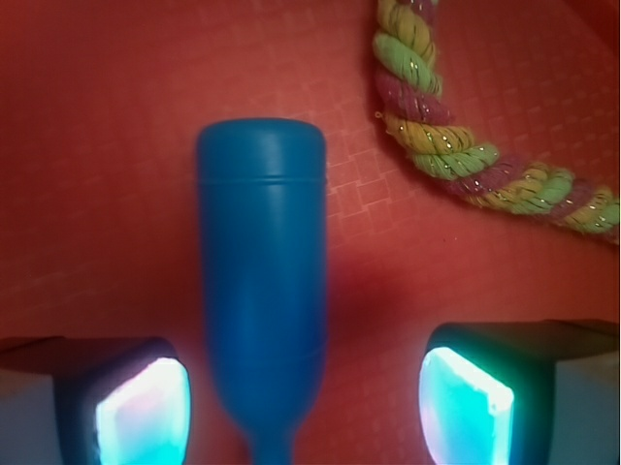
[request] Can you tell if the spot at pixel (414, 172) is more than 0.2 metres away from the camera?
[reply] No
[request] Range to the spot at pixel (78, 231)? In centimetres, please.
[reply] 9.7
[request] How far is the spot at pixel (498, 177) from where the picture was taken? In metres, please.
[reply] 0.091
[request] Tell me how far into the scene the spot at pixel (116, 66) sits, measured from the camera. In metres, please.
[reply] 0.093
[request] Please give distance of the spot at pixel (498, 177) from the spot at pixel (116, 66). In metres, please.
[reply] 0.119
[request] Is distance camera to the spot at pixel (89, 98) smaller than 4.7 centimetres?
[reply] No
